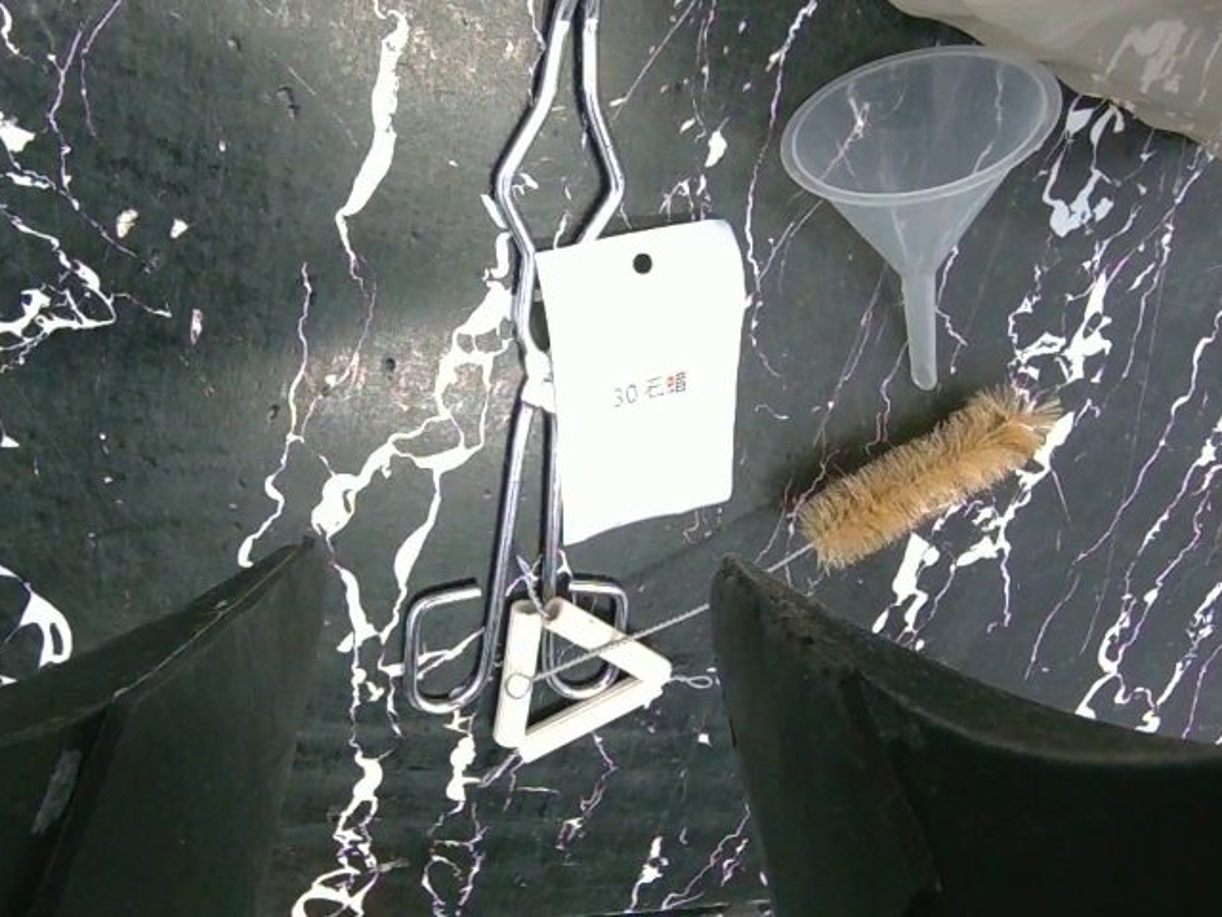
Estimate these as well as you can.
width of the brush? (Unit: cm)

2.5

